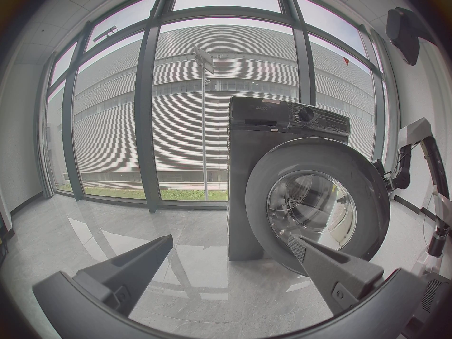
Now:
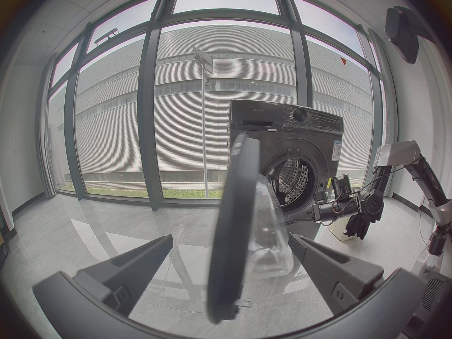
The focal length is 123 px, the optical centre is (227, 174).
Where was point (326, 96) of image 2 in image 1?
[326, 96]
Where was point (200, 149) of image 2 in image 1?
[199, 149]
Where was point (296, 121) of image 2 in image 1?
[302, 121]
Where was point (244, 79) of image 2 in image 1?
[245, 79]
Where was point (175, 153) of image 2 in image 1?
[174, 154]
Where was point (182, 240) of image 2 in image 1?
[180, 244]
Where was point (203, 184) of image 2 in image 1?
[203, 184]
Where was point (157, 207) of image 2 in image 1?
[154, 209]
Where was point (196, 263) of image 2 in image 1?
[194, 269]
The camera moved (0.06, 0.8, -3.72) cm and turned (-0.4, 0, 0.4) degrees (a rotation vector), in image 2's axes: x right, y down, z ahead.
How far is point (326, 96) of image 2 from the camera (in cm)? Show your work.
Same point in image 1: (326, 96)
Lens distortion: too large to triangulate
Estimated depth ~ 96.0 cm
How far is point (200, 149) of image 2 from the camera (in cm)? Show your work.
Same point in image 1: (199, 149)
Lens distortion: small
With the camera's turn undone = (199, 149) rotated by (0.4, 0, -0.4) degrees = (199, 148)
Parallax in x = 199 - 200 = -1 px, too small to triangulate
Estimated depth ~ 114.2 cm
